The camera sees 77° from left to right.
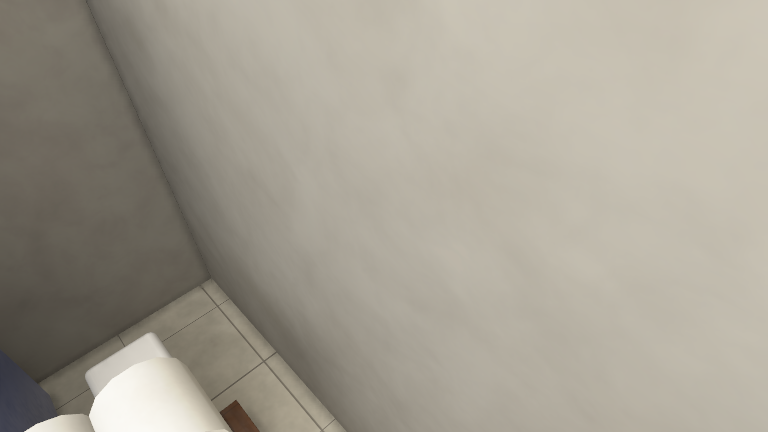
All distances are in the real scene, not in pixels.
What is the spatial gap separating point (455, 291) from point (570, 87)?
16.58 inches

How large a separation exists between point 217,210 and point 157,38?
0.653m

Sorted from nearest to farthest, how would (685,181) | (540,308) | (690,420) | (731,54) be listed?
(731,54), (685,181), (690,420), (540,308)

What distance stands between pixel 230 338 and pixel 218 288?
13.73 inches

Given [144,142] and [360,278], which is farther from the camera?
[144,142]

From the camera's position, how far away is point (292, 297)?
5.175 ft

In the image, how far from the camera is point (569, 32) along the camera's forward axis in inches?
16.75

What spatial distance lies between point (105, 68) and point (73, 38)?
142 millimetres

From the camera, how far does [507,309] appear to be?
2.313 ft

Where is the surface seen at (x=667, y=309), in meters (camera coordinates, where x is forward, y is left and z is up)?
(0.494, -0.291, -0.096)

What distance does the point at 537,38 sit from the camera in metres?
0.452

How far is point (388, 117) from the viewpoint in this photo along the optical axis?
0.689 metres

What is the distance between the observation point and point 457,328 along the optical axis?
847 mm

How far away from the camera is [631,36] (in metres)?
0.388

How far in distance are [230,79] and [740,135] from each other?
3.114 ft

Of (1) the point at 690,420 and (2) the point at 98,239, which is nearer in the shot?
(1) the point at 690,420

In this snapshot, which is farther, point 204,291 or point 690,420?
point 204,291

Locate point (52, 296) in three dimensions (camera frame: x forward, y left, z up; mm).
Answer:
(2085, 1437, -349)

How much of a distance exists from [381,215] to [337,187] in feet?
0.413

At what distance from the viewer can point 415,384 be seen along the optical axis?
3.724 feet

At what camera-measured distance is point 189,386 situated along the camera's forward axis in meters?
1.277

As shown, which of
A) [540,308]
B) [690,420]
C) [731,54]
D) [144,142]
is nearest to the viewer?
[731,54]

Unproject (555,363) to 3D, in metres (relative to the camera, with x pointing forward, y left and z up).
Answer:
(0.683, -0.243, -0.209)
